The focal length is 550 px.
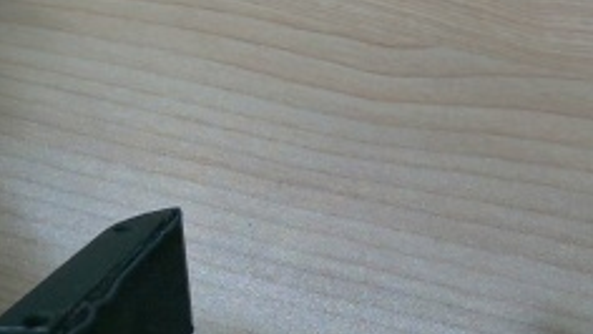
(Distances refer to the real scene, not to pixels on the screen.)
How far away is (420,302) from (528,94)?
0.064m

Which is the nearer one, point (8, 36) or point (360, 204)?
point (360, 204)

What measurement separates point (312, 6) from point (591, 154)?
0.088 metres

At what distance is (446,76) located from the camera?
145mm

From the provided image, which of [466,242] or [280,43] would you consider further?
[280,43]

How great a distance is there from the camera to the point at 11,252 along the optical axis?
13.5cm

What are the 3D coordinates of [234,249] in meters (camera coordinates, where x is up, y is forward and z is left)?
(-0.019, 0.128, 0.014)

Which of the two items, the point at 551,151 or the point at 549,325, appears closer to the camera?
the point at 549,325

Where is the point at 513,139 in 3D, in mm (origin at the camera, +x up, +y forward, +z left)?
(7, 133, -55)

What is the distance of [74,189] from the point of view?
0.463 ft

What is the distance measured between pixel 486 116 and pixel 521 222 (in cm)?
3.0

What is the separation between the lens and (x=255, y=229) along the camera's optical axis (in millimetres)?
130

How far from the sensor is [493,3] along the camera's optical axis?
0.156m

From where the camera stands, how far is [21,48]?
0.545 ft

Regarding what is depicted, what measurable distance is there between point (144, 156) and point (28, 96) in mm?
39

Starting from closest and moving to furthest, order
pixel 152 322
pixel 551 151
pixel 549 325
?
pixel 152 322 → pixel 549 325 → pixel 551 151

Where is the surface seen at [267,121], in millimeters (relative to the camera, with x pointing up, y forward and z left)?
(12, 144, 7)

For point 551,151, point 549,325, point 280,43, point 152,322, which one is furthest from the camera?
point 280,43

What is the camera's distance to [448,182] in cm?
13.0

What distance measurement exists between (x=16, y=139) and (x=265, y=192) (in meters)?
0.067

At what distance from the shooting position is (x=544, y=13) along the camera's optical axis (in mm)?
152

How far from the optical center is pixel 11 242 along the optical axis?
0.446ft

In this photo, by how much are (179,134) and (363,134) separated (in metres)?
0.047
